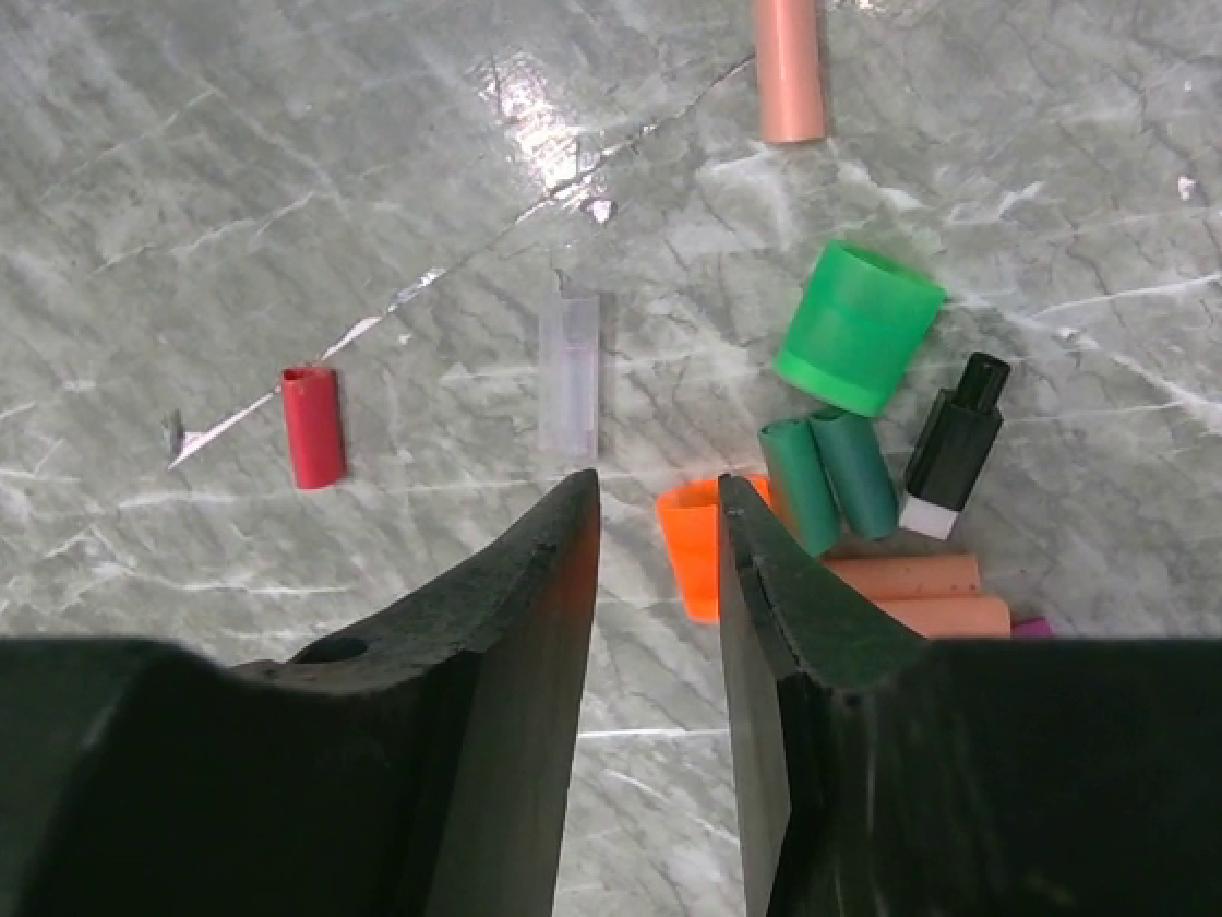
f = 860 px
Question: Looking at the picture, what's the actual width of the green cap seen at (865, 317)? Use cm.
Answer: 2.5 centimetres

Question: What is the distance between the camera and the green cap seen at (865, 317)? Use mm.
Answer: 175 millimetres

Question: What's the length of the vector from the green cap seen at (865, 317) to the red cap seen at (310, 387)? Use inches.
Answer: 5.4 inches

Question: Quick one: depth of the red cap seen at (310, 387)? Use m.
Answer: 0.215 metres

